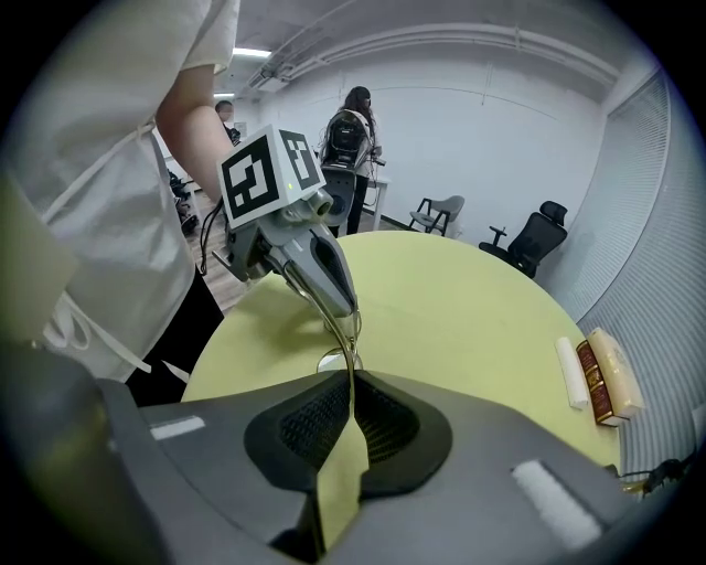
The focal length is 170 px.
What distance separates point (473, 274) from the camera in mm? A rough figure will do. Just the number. 393
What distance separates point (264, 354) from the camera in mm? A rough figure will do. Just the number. 178
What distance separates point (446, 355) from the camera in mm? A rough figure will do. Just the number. 206
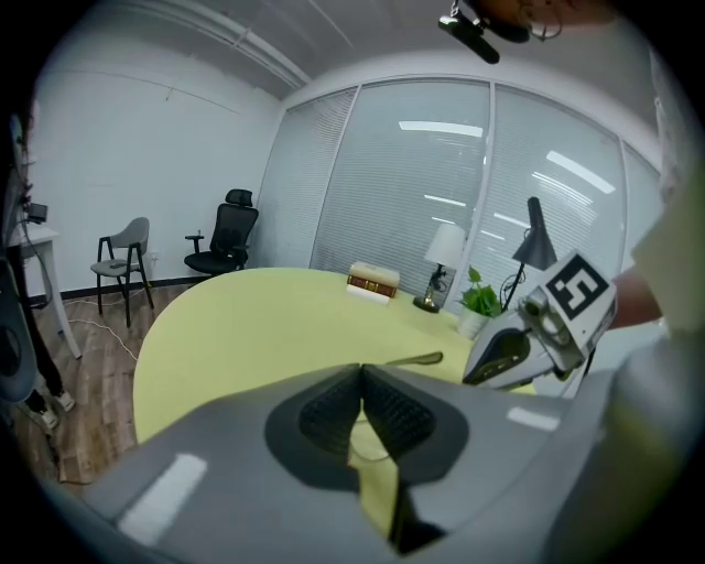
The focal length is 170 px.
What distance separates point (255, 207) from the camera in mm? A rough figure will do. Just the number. 1800
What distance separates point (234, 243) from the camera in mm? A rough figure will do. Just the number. 1577
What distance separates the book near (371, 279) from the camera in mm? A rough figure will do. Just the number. 722
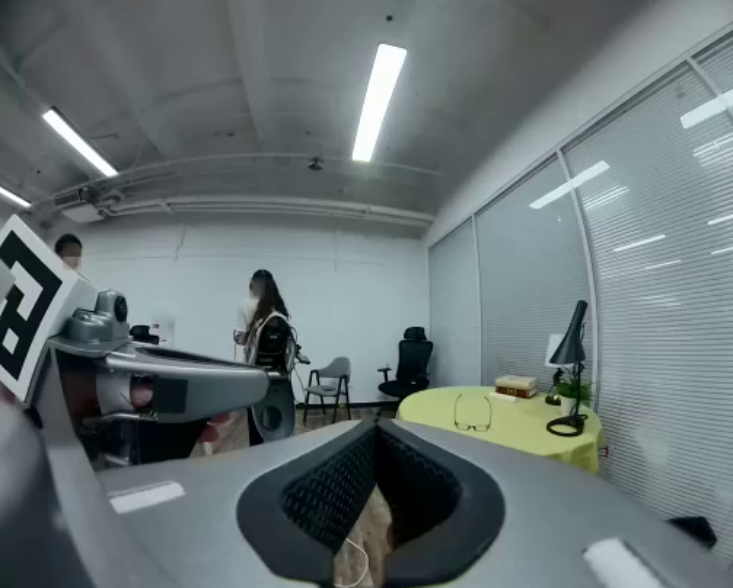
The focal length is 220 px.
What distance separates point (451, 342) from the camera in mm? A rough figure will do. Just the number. 2489
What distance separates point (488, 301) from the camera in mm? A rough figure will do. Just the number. 1887
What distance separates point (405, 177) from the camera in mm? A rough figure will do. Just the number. 2996
